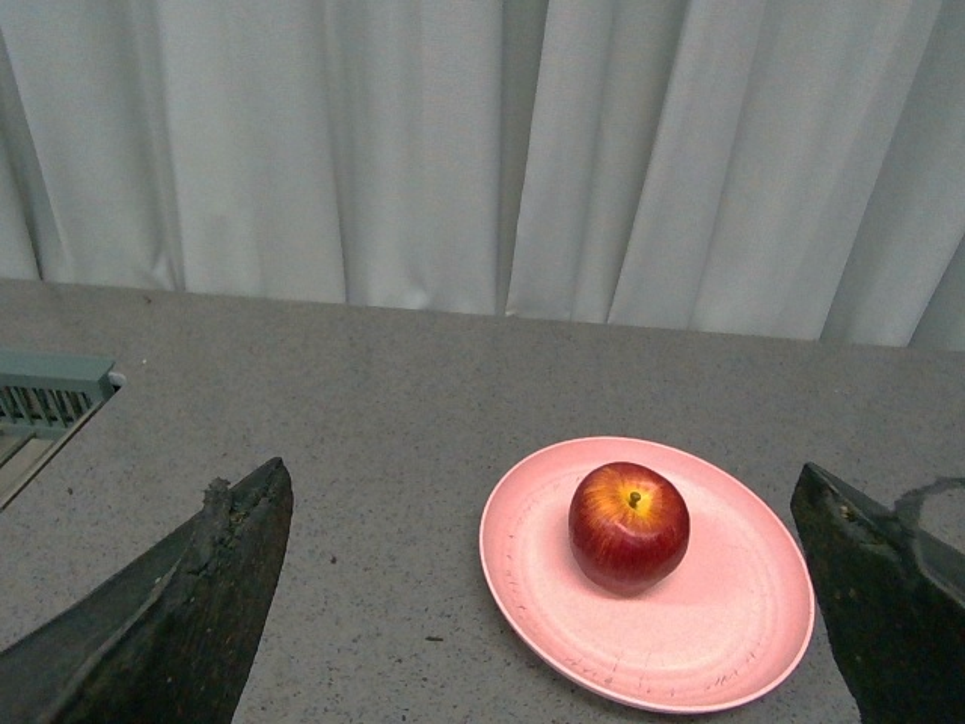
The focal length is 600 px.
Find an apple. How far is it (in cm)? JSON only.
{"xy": [628, 512], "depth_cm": 38.5}
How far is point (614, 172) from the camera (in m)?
0.66
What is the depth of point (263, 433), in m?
0.55
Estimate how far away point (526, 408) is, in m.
0.60
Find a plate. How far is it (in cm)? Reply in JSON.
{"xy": [721, 629], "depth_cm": 39.1}
